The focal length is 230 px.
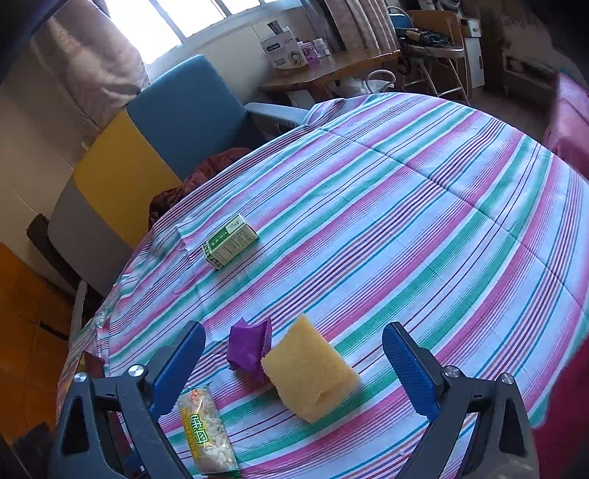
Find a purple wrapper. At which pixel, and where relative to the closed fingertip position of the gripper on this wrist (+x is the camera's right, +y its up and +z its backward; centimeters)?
(248,348), offset (-3.9, -4.0, -4.9)

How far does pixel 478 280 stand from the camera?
5.89 inches

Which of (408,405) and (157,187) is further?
(157,187)

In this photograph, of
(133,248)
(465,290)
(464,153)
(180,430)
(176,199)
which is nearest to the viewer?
(465,290)

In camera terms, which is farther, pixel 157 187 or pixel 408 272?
pixel 157 187

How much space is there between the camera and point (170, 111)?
627 millimetres

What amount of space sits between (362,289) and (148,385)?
0.18 m

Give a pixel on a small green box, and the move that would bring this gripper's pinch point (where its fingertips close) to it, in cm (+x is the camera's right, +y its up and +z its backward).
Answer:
(230,241), offset (-8.1, 5.7, -14.9)

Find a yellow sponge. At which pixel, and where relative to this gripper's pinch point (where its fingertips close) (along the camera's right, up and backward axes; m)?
(309, 372), offset (0.010, -0.043, -0.014)

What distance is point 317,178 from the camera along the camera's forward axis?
31.0 centimetres

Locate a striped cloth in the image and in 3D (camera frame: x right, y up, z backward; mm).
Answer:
(423,206), at (142, 56, -214)

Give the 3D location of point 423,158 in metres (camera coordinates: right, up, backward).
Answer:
(0.176, 0.135, -0.249)

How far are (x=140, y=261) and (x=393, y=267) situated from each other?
48.0cm

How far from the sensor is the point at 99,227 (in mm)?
708

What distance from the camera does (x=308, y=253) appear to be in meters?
0.25

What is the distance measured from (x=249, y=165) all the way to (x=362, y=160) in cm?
23.4

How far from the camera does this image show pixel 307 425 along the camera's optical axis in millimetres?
150

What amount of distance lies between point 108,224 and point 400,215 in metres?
1.04

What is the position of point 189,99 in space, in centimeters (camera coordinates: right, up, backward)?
(-39.2, 59.7, -63.1)

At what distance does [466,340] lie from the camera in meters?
0.13

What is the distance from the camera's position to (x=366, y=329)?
0.18 meters
